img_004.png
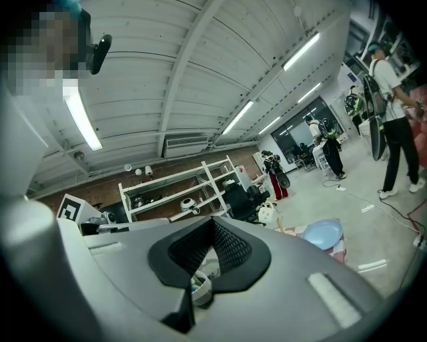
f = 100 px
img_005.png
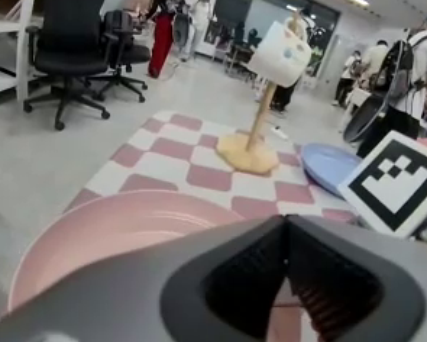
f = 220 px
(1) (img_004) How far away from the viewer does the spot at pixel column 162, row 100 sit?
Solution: 1.45 meters
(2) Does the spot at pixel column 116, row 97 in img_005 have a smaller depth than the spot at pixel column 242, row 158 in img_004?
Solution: yes
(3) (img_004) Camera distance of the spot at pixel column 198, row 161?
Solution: 3.41 meters
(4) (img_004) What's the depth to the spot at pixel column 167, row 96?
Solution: 1.28 meters
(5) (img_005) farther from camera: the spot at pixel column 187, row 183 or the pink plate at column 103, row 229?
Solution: the spot at pixel column 187, row 183
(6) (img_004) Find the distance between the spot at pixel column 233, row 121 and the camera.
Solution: 2.42 meters
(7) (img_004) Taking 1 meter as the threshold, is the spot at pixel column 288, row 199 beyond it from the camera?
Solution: yes
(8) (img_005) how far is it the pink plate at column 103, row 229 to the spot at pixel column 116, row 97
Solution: 2.19 meters
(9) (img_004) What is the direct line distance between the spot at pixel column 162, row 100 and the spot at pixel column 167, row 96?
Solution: 0.26 meters
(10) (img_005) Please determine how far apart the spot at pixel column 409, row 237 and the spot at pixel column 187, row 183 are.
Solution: 0.35 meters
